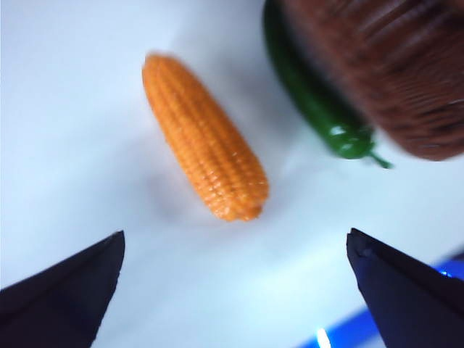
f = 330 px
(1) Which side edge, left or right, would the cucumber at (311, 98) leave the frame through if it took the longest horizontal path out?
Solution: Left.
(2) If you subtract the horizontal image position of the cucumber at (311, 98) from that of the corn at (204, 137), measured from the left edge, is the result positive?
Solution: No.
